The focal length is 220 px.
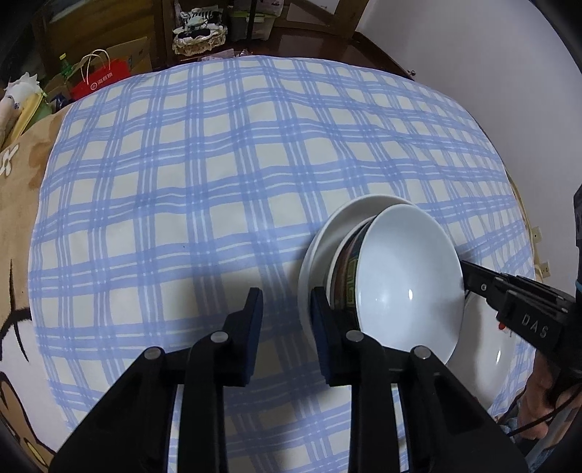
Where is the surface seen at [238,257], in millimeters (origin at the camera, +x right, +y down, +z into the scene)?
(-38, 16, 168)

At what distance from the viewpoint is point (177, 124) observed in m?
0.202

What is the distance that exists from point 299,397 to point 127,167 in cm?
26.1

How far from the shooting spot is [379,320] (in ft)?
0.510

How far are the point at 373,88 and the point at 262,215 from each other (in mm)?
291

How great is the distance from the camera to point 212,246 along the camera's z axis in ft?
0.551

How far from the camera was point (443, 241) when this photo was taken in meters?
0.142

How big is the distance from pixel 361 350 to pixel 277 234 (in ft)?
0.403

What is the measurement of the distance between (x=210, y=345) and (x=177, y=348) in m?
0.101

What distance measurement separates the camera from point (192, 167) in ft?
0.629

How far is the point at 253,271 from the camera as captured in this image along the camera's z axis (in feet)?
0.546

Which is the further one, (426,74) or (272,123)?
(426,74)

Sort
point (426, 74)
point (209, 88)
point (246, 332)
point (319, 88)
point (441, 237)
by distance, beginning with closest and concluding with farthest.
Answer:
1. point (246, 332)
2. point (441, 237)
3. point (209, 88)
4. point (319, 88)
5. point (426, 74)

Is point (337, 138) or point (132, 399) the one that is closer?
point (132, 399)

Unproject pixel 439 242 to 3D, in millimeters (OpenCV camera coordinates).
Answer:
(116, 4, 144)

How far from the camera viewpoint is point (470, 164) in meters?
0.278

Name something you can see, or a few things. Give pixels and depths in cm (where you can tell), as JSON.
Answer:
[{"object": "wider white bowl", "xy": [327, 233]}, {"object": "red bag", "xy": [106, 76]}, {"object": "white wall", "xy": [491, 73]}, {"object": "blue checked cloth", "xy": [218, 164], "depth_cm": 19.6}, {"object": "patterned bowl", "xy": [347, 277], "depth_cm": 11.2}]

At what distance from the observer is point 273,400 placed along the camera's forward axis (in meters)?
0.140
